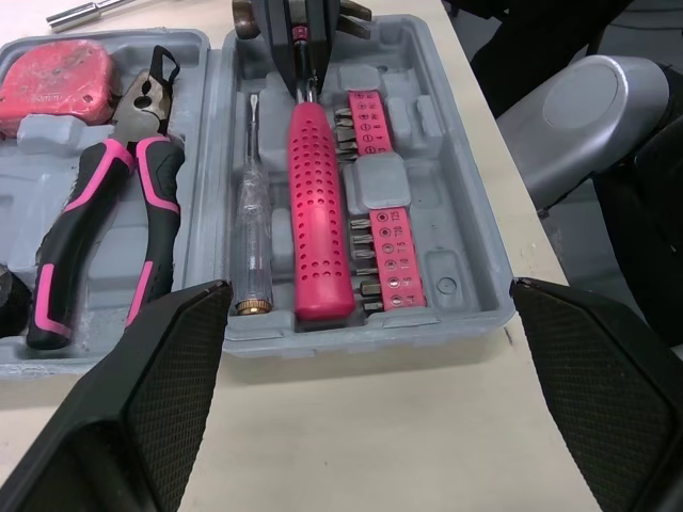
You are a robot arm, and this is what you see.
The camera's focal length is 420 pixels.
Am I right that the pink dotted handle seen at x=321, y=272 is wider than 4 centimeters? nope
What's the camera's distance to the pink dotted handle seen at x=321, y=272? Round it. about 17 centimeters
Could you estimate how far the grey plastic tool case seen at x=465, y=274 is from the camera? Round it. about 18 centimeters
